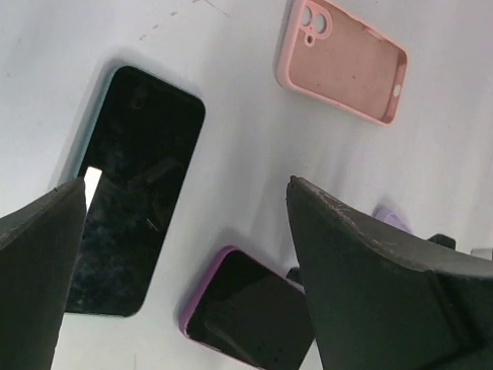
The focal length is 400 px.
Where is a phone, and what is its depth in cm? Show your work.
Pixel: (244, 311)
Endpoints: (233, 356), (274, 273)
Size in the image = sqrt((274 - 233)^2 + (356 - 273)^2) = 93 px
True size: about 7.0 cm
Depth = focal length * true size / size in the image = 400 * 7.0 / 93 = 30.1 cm
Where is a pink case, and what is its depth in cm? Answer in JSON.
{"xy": [336, 60], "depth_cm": 33.0}
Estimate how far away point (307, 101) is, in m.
0.318
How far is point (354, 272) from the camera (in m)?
0.090
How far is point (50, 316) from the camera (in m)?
0.110
